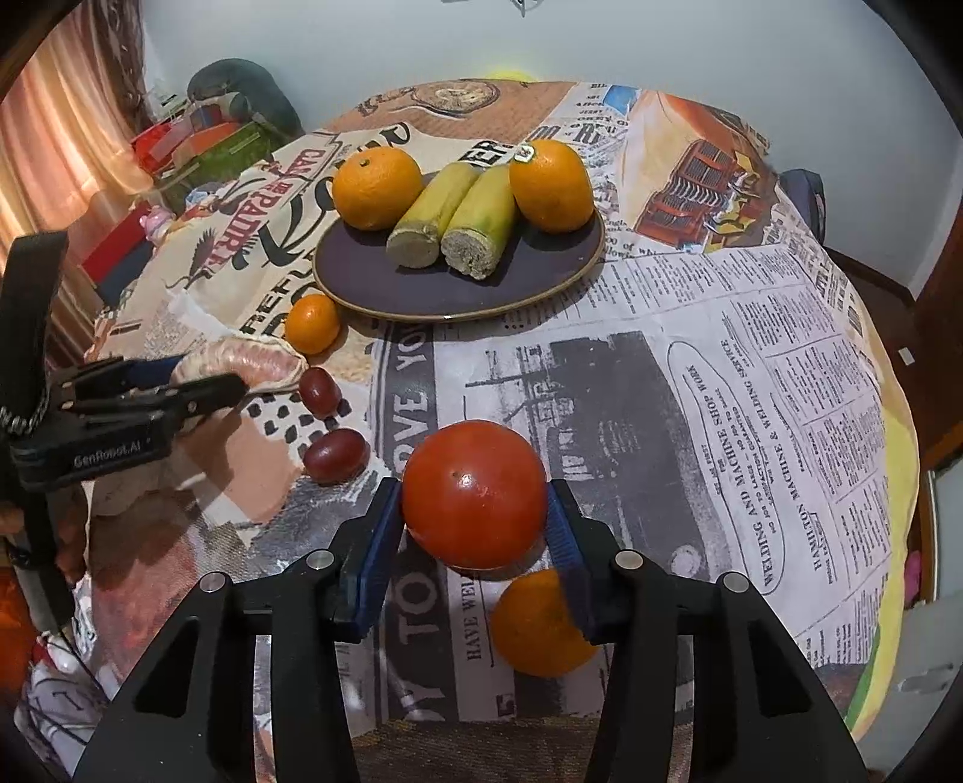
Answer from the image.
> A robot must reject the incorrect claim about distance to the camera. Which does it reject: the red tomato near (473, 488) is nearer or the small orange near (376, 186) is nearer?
the small orange is nearer
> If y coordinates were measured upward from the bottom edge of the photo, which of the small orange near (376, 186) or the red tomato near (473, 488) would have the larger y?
the small orange
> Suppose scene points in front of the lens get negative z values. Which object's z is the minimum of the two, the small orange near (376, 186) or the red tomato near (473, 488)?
the small orange
